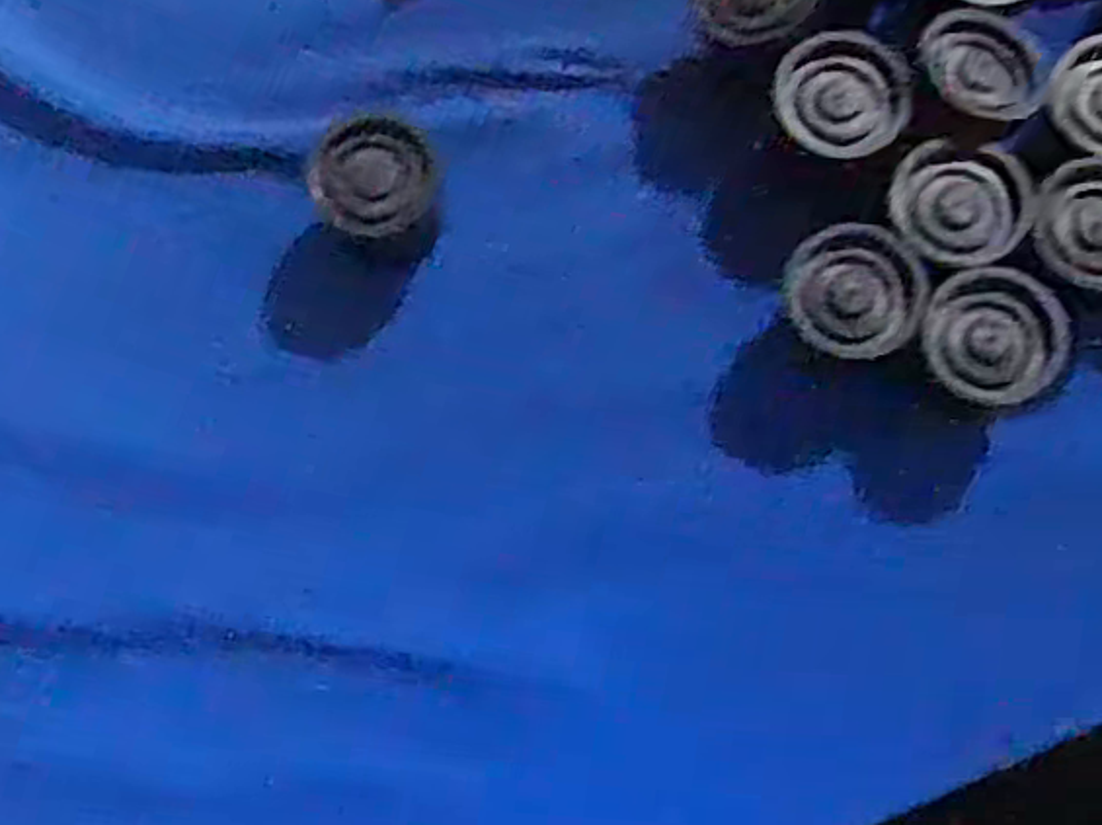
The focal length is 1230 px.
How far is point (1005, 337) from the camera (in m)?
0.304
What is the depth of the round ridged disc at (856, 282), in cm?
31.4
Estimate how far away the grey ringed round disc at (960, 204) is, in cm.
31.5
